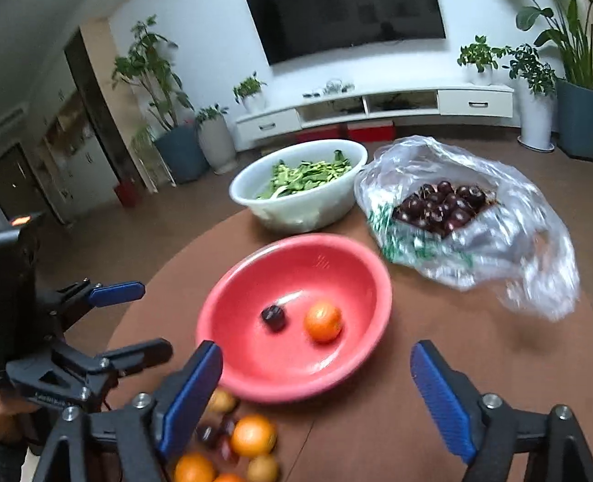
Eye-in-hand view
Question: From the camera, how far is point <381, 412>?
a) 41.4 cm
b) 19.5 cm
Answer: b

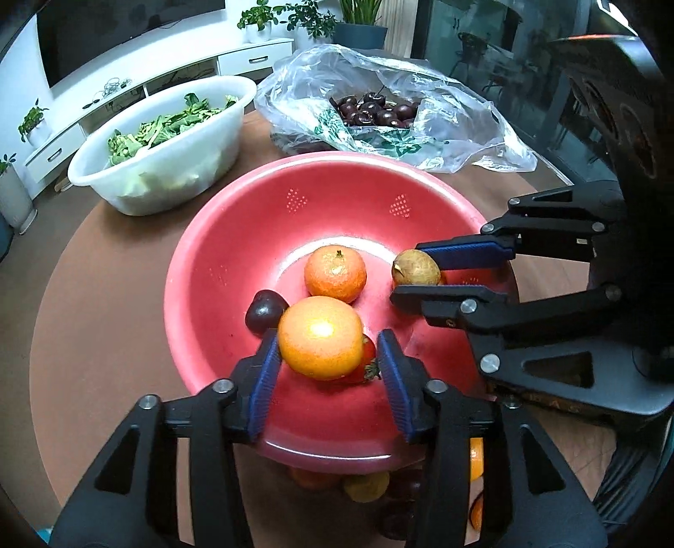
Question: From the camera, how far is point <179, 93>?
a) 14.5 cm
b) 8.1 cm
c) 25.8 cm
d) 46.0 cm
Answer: c

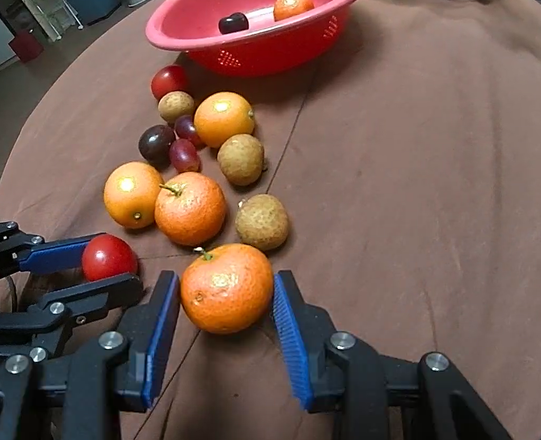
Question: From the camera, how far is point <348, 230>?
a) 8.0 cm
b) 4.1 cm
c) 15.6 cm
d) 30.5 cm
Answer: c

